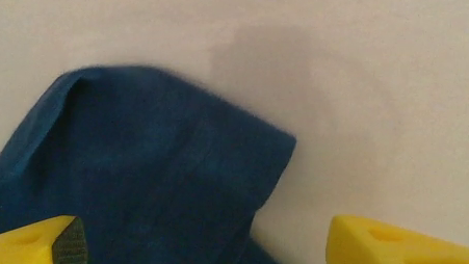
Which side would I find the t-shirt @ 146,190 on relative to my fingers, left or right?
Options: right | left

left

